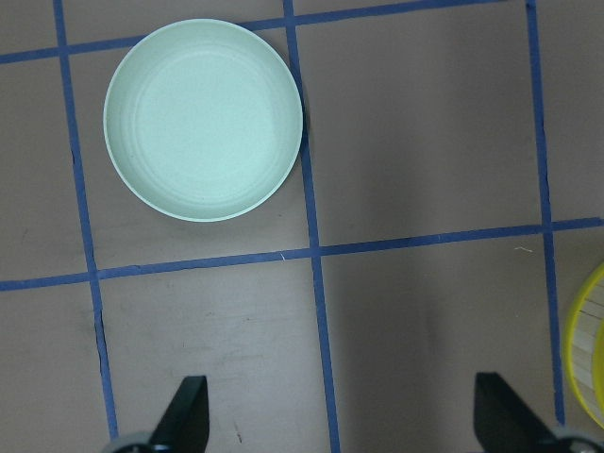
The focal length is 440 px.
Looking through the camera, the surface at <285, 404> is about 47.1 centimetres away.
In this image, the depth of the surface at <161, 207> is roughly 44.0 centimetres.
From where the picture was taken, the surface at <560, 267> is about 45.3 centimetres away.
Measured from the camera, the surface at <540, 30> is 44.1 centimetres away.
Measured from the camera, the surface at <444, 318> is 46.0 centimetres away.
